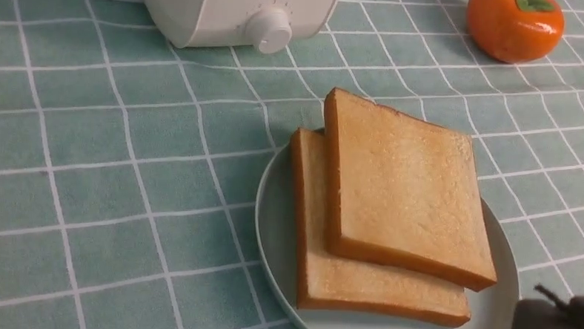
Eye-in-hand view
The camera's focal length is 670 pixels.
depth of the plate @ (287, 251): 15.7 in
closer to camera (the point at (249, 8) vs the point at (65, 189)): The point at (65, 189)
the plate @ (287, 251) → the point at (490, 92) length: 10.9 in
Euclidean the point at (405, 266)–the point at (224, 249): 4.2 in
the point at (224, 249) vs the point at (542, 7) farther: The point at (542, 7)
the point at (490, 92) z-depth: 22.9 in
